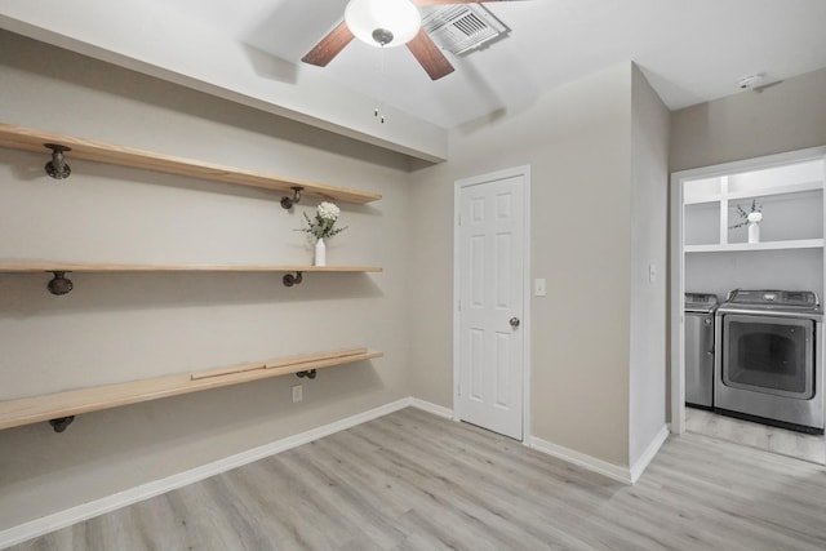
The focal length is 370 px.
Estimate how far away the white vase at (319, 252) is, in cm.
287.8
